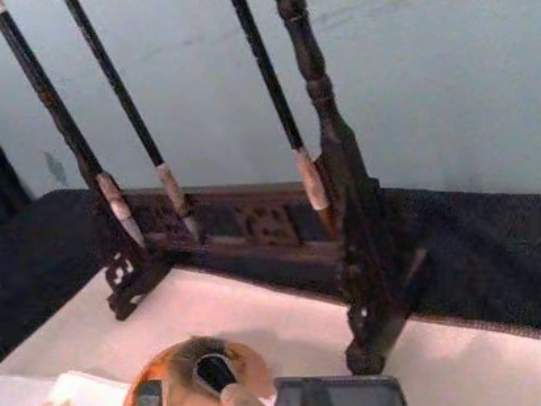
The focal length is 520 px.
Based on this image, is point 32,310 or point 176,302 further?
point 32,310

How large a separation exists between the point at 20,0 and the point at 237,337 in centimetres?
54.9

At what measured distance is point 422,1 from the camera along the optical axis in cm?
38.2

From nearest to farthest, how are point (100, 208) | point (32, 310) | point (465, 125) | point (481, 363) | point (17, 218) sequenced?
point (481, 363) < point (465, 125) < point (100, 208) < point (32, 310) < point (17, 218)

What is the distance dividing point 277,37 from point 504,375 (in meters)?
0.322

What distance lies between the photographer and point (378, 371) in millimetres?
315

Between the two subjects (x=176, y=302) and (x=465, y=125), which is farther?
(x=176, y=302)

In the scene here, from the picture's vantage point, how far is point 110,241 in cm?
46.8

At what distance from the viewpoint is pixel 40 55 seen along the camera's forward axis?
2.351ft

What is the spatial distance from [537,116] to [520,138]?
0.069 ft

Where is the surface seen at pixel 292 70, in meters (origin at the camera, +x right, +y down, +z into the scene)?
(0.018, -0.118, 0.477)

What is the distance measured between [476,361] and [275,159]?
0.318 metres

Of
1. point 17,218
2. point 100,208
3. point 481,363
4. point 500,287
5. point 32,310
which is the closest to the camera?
point 481,363

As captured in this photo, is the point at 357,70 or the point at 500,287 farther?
the point at 357,70

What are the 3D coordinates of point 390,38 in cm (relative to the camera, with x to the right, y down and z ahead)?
(8.9, -12.3, 41.0)

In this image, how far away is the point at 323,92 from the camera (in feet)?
0.881

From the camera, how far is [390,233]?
1.094 ft

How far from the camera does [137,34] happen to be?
1.863 ft

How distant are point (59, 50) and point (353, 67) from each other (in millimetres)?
433

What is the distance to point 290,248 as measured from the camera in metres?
0.359

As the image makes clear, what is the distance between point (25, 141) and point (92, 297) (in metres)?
0.512

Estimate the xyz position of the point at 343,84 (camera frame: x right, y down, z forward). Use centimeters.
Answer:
(6.1, -10.0, 45.7)

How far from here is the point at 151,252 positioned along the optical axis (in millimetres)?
491
